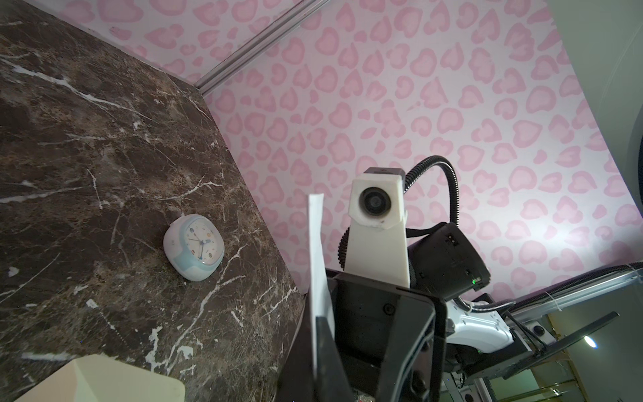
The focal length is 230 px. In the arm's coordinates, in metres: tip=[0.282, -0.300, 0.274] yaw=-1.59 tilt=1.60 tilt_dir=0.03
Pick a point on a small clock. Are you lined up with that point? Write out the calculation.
Small clock: pixel (193, 252)
Spot straight below the gripper: below the picture
Offset right in the picture: about 0.018 m
Offset up in the picture: about 0.227 m
Picture right, in the arm's axes = (cos(yaw), sin(yaw)) = (cos(-1.59), sin(-1.59)) = (-0.019, -1.000)
Picture up, in the arm's axes = (-sin(yaw), cos(yaw)) = (1.000, -0.019)
Move = offset right * picture right + offset up * picture up = 0.018 * (-0.019, -1.000) + 0.227 * (1.000, -0.019) = (0.227, -0.022) m
Goal = tip + move = (0.282, -0.300) + (0.227, -0.022) = (0.509, -0.322) m
Length of the move = sqrt(0.227^2 + (-0.022)^2) = 0.228 m
Lined up (within 0.02 m)? 0.228 >= 0.02, so no
